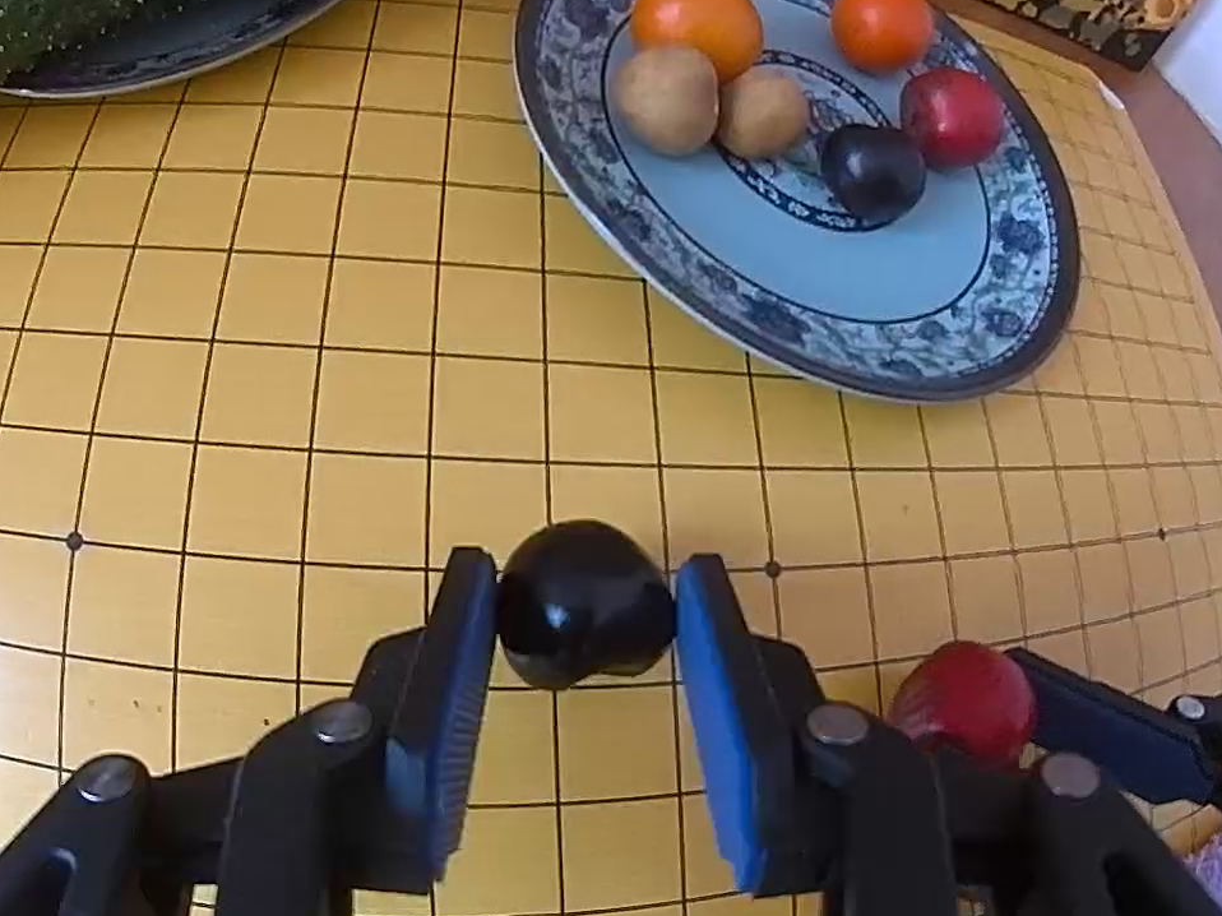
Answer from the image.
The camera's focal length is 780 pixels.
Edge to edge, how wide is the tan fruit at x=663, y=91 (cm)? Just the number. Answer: 2.5
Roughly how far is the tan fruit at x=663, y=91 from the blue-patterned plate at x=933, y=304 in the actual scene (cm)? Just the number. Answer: 8.9
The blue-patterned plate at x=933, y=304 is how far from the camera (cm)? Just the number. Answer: 19.0
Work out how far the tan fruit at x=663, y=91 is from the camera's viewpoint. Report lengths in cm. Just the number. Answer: 17.2
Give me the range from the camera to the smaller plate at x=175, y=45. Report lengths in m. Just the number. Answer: 0.173
